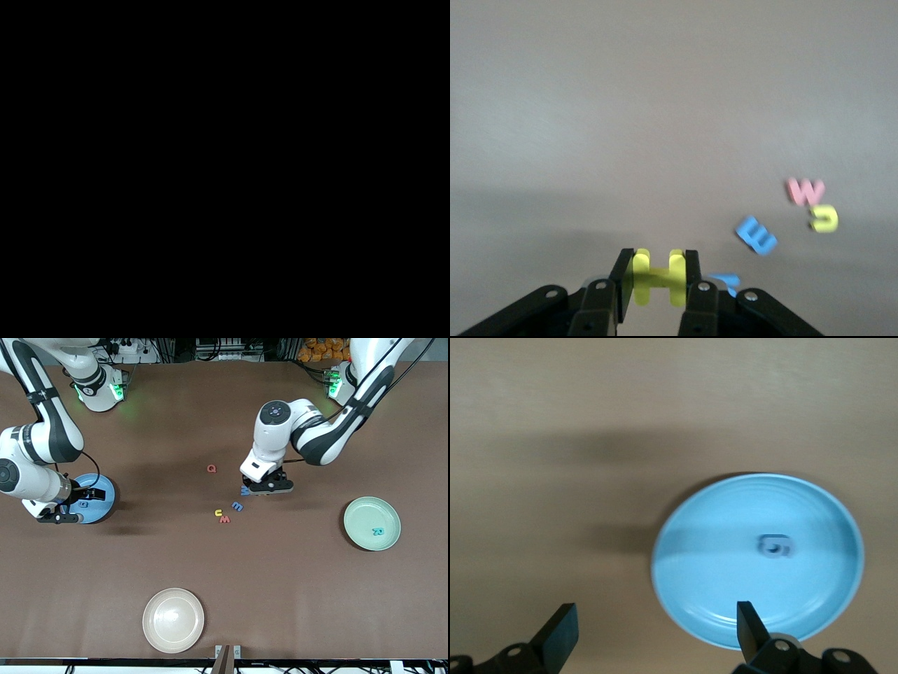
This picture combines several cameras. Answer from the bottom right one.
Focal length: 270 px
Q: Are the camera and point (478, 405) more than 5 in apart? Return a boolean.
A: True
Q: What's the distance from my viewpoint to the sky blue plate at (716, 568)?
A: ~28.4 cm.
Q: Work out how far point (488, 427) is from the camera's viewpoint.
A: ~25.6 cm.
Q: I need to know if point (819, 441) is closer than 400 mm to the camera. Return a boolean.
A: True
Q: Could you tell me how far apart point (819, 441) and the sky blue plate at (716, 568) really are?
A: ~15.6 cm.
